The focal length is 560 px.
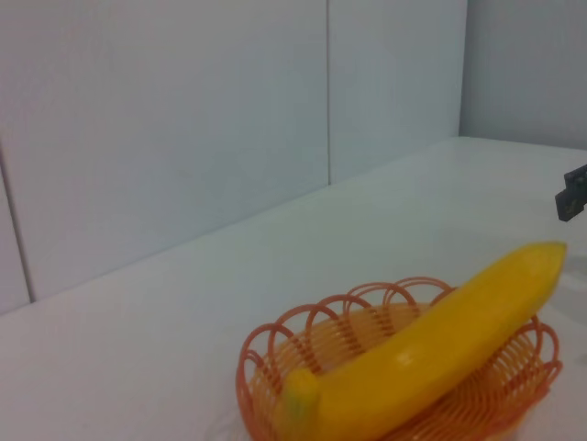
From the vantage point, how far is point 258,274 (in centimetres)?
47.2

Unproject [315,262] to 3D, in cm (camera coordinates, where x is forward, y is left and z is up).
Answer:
(48.9, -2.4, -3.5)

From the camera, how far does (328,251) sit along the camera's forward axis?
1.677 ft

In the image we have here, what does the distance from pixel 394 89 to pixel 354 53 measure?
109 millimetres

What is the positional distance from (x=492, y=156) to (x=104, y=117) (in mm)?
569

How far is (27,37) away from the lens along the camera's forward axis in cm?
38.0

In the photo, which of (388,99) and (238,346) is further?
(388,99)

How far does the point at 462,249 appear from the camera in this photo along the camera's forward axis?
0.506 metres

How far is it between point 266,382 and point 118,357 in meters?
0.131

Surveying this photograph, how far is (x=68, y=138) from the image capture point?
1.366 feet

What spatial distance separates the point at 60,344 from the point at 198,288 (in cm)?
11.0

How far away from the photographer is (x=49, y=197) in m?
0.418

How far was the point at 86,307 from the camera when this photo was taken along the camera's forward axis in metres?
0.429

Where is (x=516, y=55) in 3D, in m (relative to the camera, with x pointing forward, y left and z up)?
(0.852, -0.346, 0.253)

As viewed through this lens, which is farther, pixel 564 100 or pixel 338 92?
pixel 564 100

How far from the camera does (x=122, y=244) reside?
1.561ft

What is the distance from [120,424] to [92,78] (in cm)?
25.0

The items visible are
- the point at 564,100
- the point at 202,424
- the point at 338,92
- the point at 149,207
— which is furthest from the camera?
the point at 564,100

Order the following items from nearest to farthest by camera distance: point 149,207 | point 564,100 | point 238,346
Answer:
point 238,346
point 149,207
point 564,100

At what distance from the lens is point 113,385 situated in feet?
1.117

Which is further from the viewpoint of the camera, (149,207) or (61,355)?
(149,207)

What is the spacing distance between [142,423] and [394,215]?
0.362m

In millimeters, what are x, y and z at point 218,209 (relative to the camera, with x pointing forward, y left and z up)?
(548, 68, 13)
